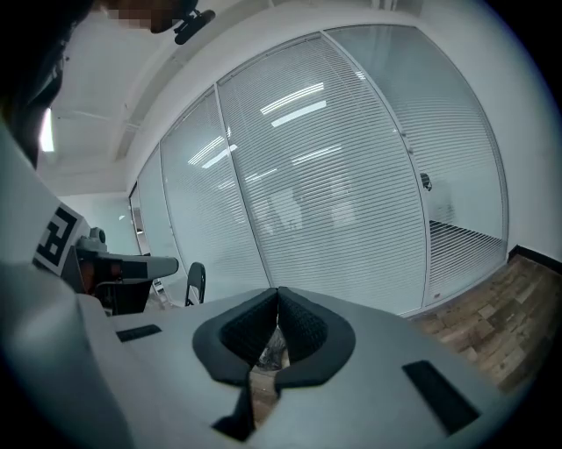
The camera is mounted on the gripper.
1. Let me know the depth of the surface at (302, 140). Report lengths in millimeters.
around 732 mm
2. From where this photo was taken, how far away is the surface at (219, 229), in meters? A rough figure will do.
around 1.03 m
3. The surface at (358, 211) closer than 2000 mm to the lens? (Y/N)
Y
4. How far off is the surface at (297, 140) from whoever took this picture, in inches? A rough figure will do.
around 29 in
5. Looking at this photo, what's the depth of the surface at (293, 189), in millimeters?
around 795 mm
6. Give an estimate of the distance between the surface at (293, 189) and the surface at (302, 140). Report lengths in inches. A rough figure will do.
around 12 in
